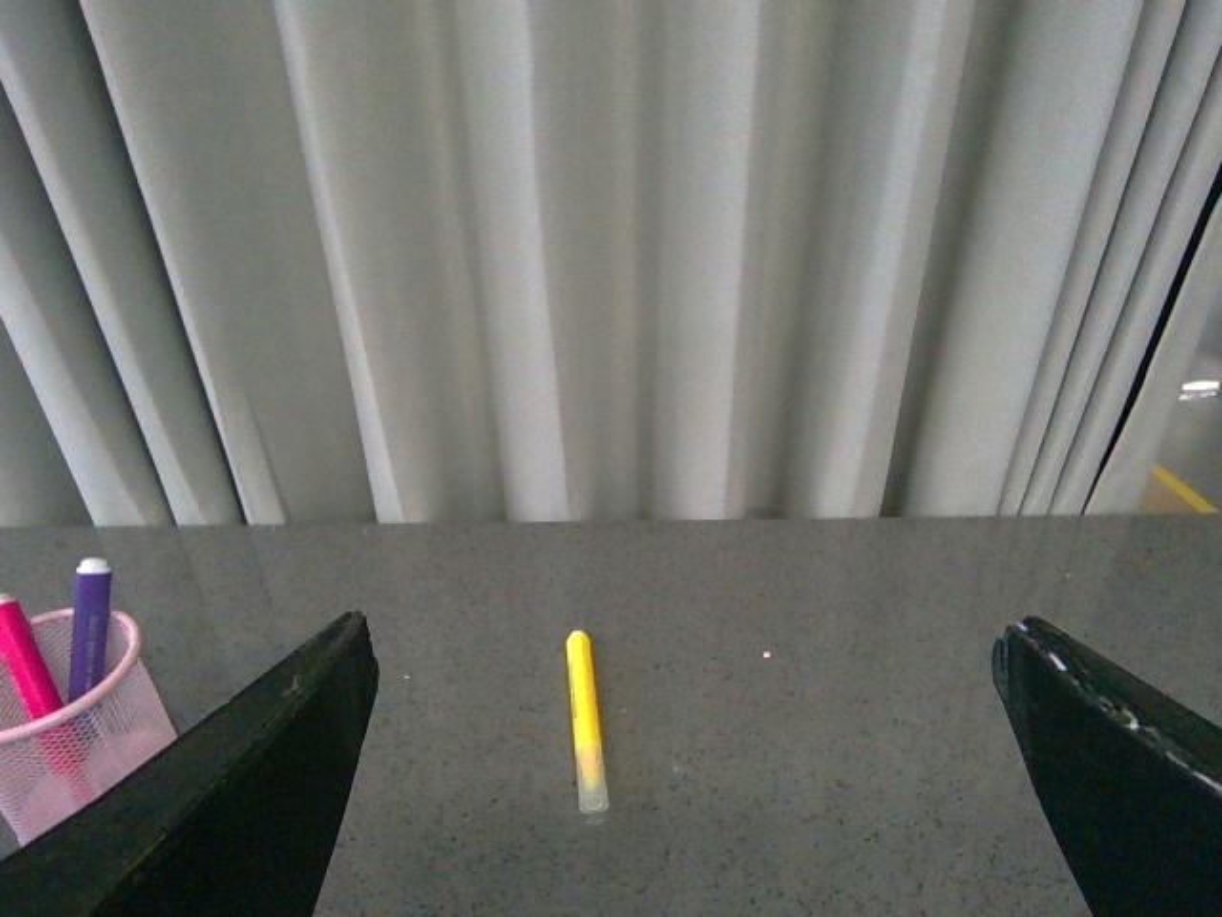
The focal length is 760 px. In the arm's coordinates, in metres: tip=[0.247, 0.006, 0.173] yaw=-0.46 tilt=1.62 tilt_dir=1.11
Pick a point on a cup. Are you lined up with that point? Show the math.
Cup: pixel (75, 736)
Spot straight below the gripper: below the image
Offset right in the image ≈ -0.266 m
Offset up in the image ≈ 0.179 m
Image right, in the arm's axes = (cos(yaw), sin(yaw)) = (cos(-0.46), sin(-0.46)) = (0.896, -0.444)
Image up, in the arm's axes = (-sin(yaw), cos(yaw)) = (0.444, 0.896)
Move = offset right · image right + offset up · image up = -0.266 · (0.896, -0.444) + 0.179 · (0.444, 0.896) = (-0.159, 0.278) m
Goal = tip + move = (0.247, 0.006) + (-0.159, 0.278) = (0.088, 0.284) m
Length of the move = √((-0.159)² + 0.278²) = 0.320 m
Lined up (within 0.02 m)? 0.320 ≥ 0.02, so no
